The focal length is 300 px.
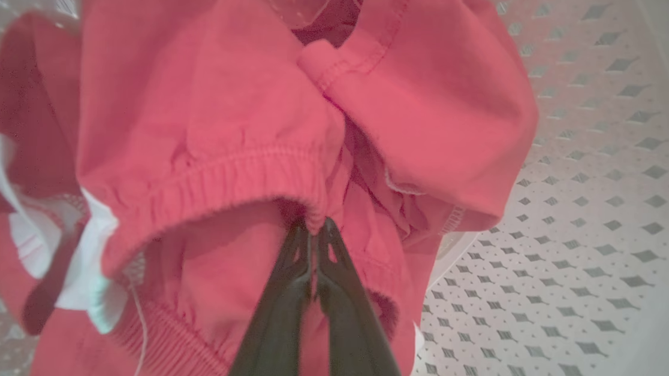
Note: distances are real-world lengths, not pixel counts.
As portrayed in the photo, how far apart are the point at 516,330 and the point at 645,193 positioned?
0.287 ft

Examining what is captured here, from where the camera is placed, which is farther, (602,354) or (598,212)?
(598,212)

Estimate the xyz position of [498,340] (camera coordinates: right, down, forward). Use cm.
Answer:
(8.4, 7.9, 15.2)

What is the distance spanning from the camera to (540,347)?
0.136 m

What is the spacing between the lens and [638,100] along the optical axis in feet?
0.401

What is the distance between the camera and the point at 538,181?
6.95 inches

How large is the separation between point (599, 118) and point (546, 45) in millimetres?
42

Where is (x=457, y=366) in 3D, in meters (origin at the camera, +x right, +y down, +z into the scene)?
(0.064, 0.093, 0.153)

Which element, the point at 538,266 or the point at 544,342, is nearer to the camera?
the point at 544,342

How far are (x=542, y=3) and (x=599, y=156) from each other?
78mm

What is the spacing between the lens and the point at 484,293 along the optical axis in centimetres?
18.0

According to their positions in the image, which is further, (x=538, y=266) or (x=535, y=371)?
(x=538, y=266)

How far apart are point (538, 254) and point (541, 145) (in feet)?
0.205

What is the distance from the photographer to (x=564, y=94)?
0.144 m

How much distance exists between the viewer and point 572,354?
0.410ft

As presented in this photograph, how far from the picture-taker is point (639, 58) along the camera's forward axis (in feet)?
0.377

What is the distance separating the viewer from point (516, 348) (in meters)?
0.143
